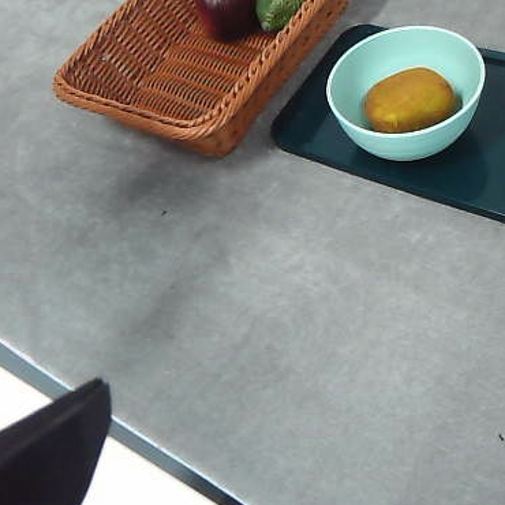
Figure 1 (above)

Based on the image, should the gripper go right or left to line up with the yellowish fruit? right
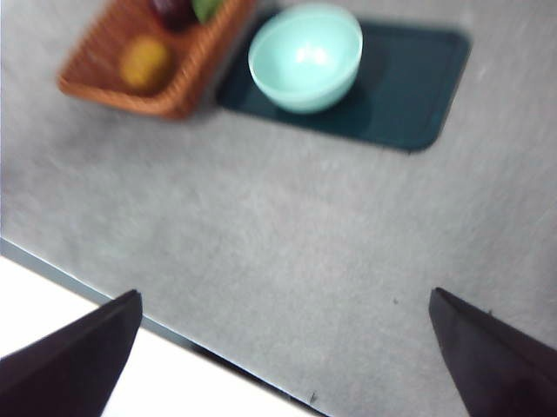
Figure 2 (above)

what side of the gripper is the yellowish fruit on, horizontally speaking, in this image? left
